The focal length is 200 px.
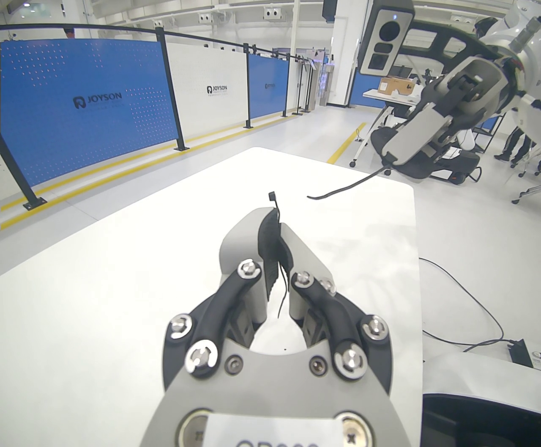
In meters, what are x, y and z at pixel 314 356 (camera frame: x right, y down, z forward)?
(0.013, 0.042, 0.063)

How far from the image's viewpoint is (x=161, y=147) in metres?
2.274

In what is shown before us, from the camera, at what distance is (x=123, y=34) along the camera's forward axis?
5.125 ft

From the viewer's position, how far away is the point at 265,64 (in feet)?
10.367

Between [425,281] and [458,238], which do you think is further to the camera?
[458,238]

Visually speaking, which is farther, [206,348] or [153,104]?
[153,104]

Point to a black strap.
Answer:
(348, 187)

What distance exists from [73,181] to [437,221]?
3.006 m

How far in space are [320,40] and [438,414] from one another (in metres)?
6.090

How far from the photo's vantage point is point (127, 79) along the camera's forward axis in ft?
5.300

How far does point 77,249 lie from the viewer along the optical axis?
0.338 metres

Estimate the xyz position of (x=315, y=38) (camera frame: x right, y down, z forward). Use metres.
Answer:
(0.908, -4.213, 4.376)

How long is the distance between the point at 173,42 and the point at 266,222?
2823 millimetres

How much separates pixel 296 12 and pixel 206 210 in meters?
5.664

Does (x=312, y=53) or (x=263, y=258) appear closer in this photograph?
(x=263, y=258)

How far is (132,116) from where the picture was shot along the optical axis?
5.818 ft

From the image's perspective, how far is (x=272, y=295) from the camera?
30.1cm

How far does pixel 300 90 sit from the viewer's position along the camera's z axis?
4.334 metres
